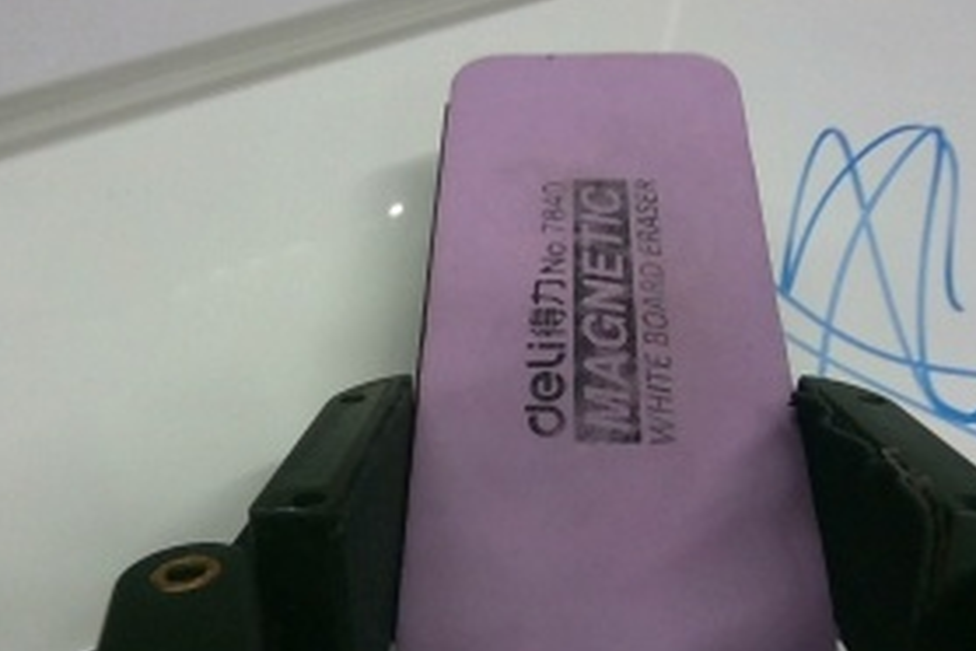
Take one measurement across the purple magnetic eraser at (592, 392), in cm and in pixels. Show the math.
Actual size ~ 4.4 cm
Edge pixels: (421, 392), (788, 392)
Apparent size = 788 - 421 = 367 px
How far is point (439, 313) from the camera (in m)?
0.095
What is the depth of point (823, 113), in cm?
17.8
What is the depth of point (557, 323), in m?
0.094
